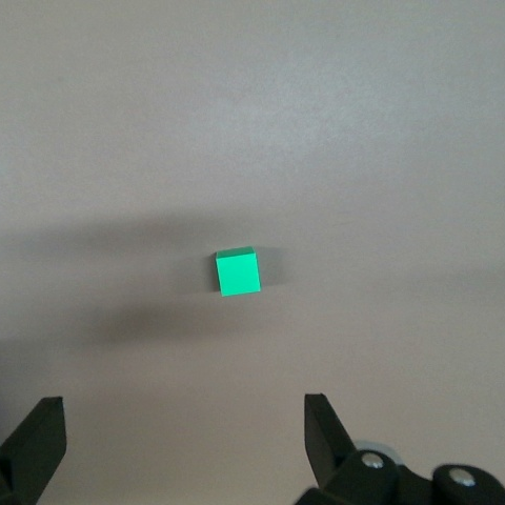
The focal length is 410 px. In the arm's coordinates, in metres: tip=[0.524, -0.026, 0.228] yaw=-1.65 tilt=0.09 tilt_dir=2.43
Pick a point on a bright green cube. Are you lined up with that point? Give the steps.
Bright green cube: pixel (236, 263)
Going straight down, the gripper lands at: (210, 271)
Error right in the picture ≈ 0.024 m
Error up in the picture ≈ 0.014 m
Picture right, in the arm's axes = (cos(yaw), sin(yaw)) = (cos(-1.65), sin(-1.65)) = (-0.079, -0.997)
Picture up, in the arm's axes = (-sin(yaw), cos(yaw)) = (0.997, -0.079)
Move = error right * picture right + error up * picture up = 0.024 * (-0.079, -0.997) + 0.014 * (0.997, -0.079) = (0.012, -0.025) m
Goal = tip + move = (0.524, -0.026) + (0.012, -0.025) = (0.536, -0.051) m
Distance to move = sqrt(0.012^2 + (-0.025)^2) = 0.028 m
Lined up (within 0.02 m)? 0.028 >= 0.02, so no
